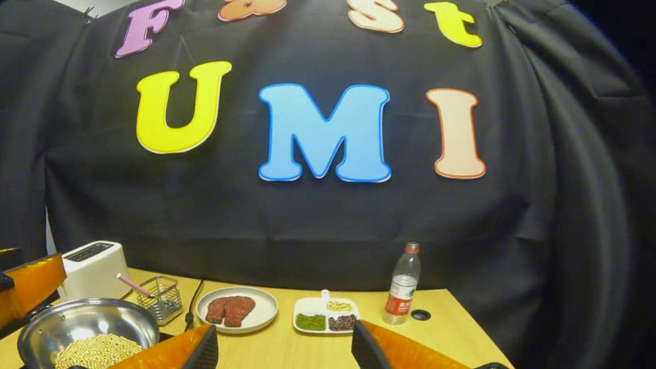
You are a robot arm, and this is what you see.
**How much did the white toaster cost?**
The photo can't show that.

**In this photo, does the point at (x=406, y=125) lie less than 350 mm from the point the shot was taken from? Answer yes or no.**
no

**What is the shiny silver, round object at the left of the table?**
It is a metal bowl.

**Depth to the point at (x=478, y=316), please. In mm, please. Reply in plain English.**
Roughly 697 mm.

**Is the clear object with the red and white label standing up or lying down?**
It is standing upright.

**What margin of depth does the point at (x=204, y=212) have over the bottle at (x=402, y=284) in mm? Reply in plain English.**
Estimated 152 mm.

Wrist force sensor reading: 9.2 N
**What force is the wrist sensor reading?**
9.2 N

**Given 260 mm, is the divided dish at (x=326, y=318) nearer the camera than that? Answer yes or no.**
no

